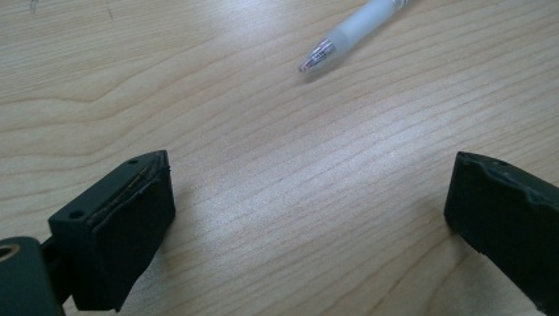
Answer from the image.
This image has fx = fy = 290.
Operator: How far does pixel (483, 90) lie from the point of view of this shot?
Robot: I'd say 11.7 cm.
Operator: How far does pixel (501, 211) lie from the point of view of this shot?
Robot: I'd say 6.7 cm.
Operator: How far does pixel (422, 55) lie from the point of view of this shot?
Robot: I'd say 12.5 cm.
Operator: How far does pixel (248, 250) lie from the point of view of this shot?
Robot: I'd say 9.2 cm.
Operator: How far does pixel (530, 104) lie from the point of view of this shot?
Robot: I'd say 11.4 cm.
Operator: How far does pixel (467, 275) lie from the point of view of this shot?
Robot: I'd say 8.8 cm.
